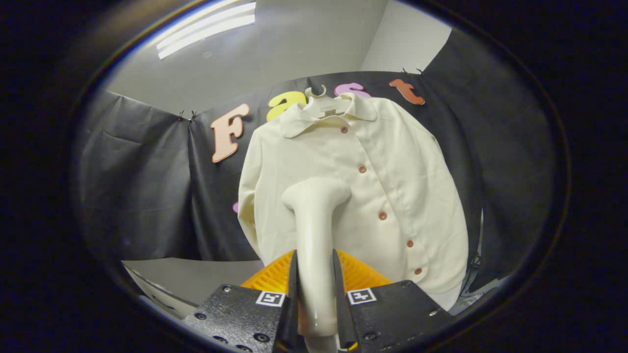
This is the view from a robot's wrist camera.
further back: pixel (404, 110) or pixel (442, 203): pixel (404, 110)
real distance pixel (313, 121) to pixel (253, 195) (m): 0.21
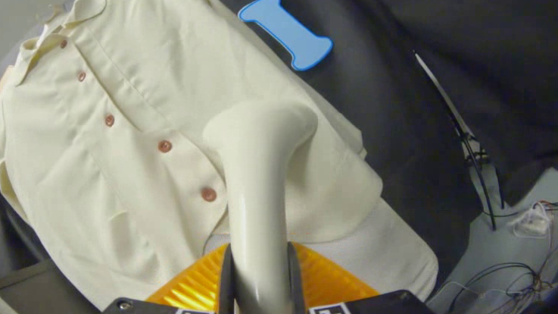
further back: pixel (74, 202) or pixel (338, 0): pixel (338, 0)
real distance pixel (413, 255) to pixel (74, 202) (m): 0.38
